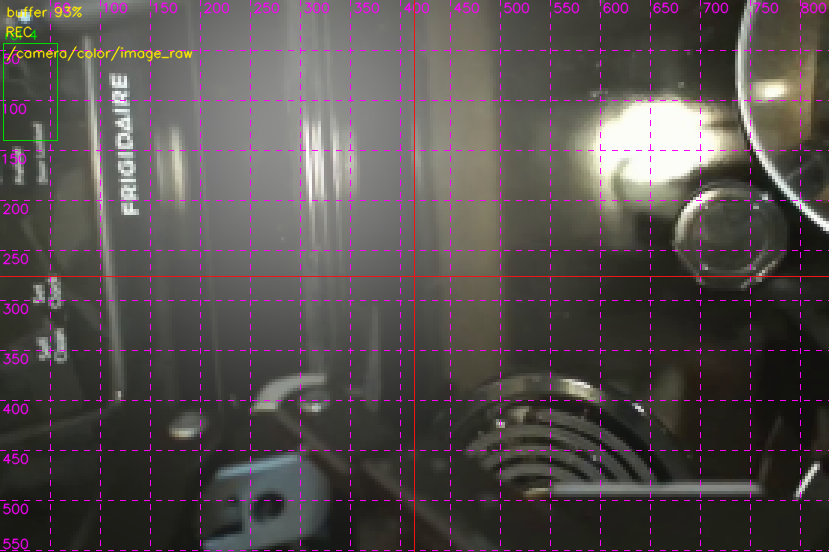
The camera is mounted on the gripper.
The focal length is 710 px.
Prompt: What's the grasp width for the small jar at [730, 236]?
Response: approximately 43 millimetres

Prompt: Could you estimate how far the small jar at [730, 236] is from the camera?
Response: approximately 287 millimetres

